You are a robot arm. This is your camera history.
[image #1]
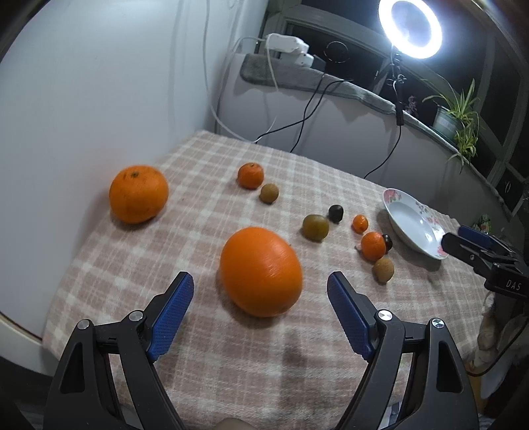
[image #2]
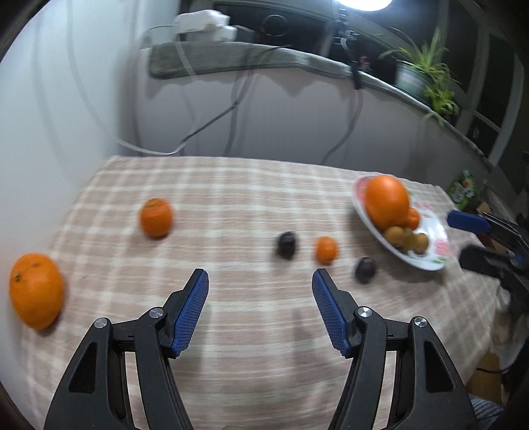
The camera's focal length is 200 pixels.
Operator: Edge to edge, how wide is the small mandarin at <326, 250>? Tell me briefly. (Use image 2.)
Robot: Looks like 0.025 m.
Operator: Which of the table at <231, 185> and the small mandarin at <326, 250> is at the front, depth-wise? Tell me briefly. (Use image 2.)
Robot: The small mandarin, by the look of it.
